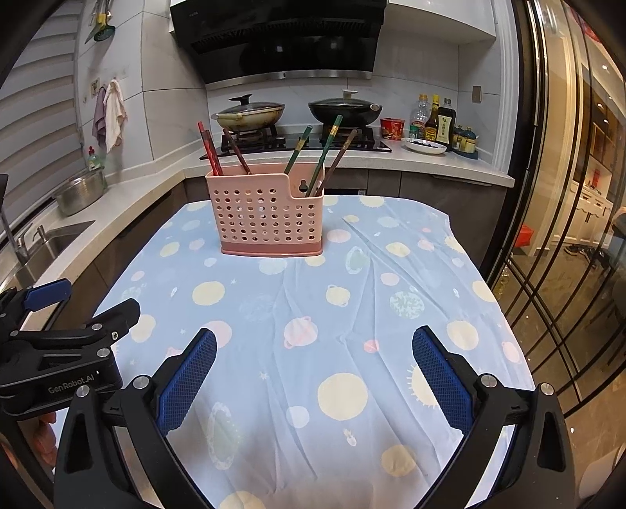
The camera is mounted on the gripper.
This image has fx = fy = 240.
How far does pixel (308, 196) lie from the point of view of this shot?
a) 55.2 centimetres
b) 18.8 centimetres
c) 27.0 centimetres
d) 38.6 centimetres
d) 38.6 centimetres
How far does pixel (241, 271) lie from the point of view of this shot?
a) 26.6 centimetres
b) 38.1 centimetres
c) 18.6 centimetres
b) 38.1 centimetres
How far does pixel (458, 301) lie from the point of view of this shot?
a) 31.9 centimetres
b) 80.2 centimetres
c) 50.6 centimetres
a) 31.9 centimetres
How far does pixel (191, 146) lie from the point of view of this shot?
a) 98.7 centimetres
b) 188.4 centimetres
a) 98.7 centimetres
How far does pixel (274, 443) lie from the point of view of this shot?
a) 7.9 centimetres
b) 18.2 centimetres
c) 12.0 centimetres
b) 18.2 centimetres
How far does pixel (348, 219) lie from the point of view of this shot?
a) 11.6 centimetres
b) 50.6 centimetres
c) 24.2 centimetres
b) 50.6 centimetres
